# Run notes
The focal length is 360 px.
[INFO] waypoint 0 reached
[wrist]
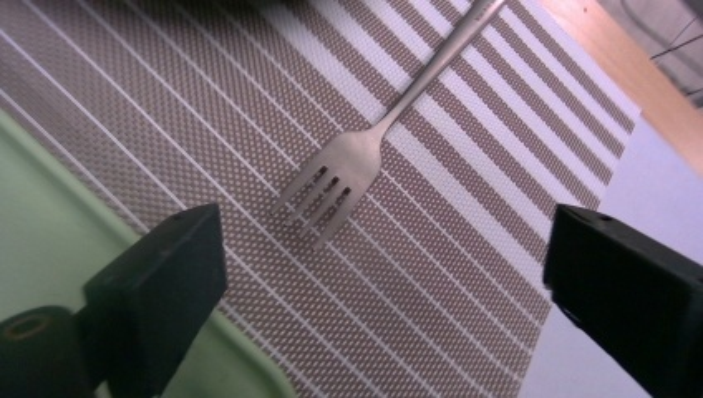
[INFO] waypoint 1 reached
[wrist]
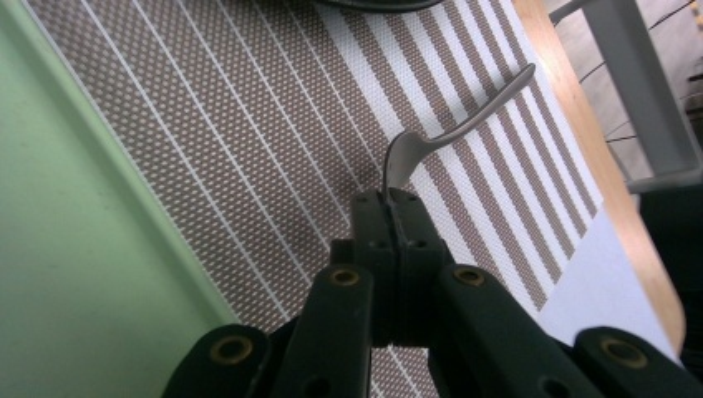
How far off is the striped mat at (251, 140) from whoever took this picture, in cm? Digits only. 11.8
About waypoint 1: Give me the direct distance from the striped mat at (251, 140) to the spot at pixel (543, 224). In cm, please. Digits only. 16.7
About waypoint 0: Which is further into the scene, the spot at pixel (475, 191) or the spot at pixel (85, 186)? spot at pixel (475, 191)
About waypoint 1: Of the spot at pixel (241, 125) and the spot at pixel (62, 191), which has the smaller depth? spot at pixel (62, 191)
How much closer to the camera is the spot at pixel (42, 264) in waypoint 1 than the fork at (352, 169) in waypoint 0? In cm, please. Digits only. 5.6
